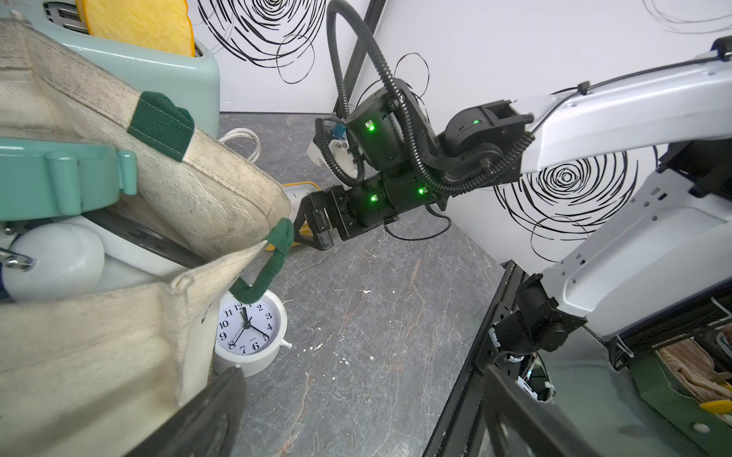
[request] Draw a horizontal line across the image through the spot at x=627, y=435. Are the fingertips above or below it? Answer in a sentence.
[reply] In the image, the fingertips are above the spot at x=627, y=435.
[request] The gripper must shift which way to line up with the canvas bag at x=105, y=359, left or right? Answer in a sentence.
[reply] In this image, the canvas bag at x=105, y=359 sits on the gripper's left.
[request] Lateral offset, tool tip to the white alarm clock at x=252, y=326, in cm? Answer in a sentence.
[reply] To line the gripper up with the white alarm clock at x=252, y=326, it needs to move 12.7 cm to the left.
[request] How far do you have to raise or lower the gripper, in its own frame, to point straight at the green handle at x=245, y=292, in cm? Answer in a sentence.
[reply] In the gripper's frame, the vertical correction needed to align with the green handle at x=245, y=292 is 6.0 cm down.
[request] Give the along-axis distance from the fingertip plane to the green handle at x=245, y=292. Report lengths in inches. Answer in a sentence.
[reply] The approach depth from the fingertips to the green handle at x=245, y=292 is about 4.6 in.
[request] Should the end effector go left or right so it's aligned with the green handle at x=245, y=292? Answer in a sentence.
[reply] Aligning the TCP with the green handle at x=245, y=292 requires a shift to the left.
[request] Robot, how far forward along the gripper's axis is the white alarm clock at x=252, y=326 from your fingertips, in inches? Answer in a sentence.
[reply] Measured along the approach axis, the fingertips are short of the white alarm clock at x=252, y=326 by 6.0 in.
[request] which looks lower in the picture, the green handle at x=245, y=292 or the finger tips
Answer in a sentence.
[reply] In the picture, the finger tips appear lower than the green handle at x=245, y=292.
